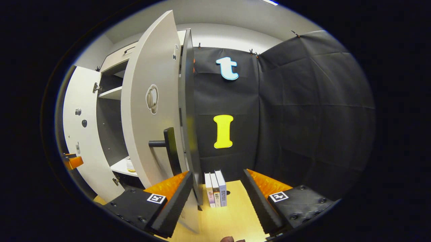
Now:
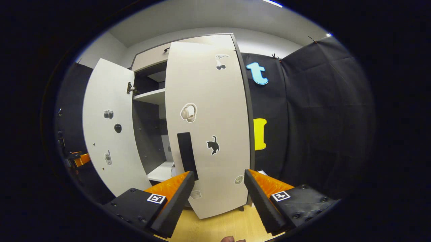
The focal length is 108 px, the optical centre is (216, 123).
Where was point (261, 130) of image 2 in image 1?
[226, 127]
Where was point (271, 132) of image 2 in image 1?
[238, 130]
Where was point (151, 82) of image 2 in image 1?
[116, 79]
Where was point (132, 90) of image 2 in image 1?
[97, 90]
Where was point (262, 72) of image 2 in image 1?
[233, 67]
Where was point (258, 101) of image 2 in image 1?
[224, 97]
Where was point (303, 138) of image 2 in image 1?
[274, 137]
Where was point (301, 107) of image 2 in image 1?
[274, 104]
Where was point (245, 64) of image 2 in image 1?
[215, 58]
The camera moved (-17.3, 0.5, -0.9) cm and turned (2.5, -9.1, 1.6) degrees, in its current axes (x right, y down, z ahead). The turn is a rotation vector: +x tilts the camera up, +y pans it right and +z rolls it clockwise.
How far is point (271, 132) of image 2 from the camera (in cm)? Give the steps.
Same point in image 1: (238, 130)
Lens distortion: too large to triangulate
Depth by eye ≈ 96.7 cm
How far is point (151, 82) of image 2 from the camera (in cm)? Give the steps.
Same point in image 1: (116, 79)
Lens distortion: too large to triangulate
Depth by eye ≈ 52.8 cm
